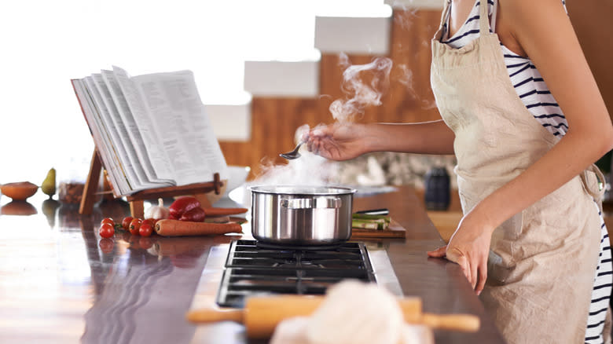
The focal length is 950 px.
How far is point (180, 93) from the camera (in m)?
2.27
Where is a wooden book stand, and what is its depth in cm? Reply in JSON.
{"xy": [144, 193], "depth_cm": 208.6}
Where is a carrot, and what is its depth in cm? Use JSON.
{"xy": [195, 228], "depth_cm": 189.4}
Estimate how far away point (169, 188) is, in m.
2.12
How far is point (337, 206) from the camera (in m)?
1.66
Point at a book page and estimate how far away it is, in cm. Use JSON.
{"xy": [182, 126], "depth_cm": 223.9}
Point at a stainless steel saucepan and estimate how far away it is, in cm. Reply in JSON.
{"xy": [301, 214], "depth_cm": 163.9}
